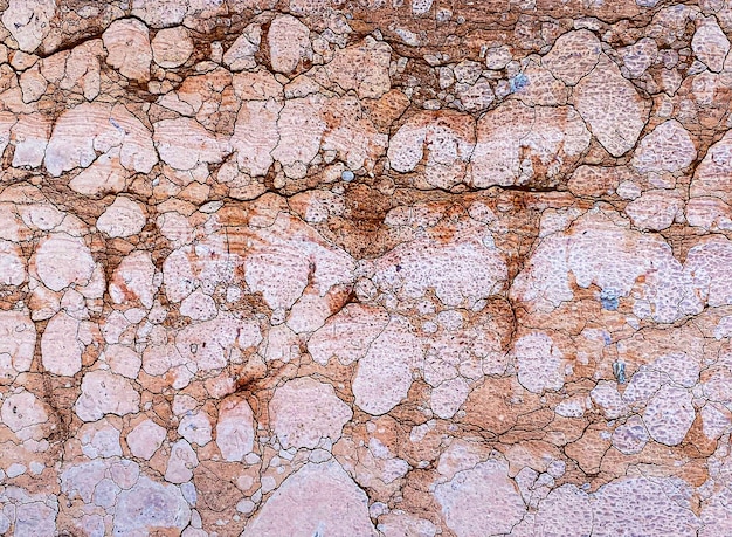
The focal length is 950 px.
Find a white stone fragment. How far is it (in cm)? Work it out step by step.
Pixel: (387, 367)
Endpoints: (367, 412), (408, 321)
Size in the image = √((408 − 367)² + (412 − 321)²) = 100 px
Real size ≈ 5.2 cm
Distance = focal length × real size / size in the image = 950 × 5.2 / 100 = 49.4 cm
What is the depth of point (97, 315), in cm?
50.6
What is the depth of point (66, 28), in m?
0.52
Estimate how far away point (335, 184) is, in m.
0.51
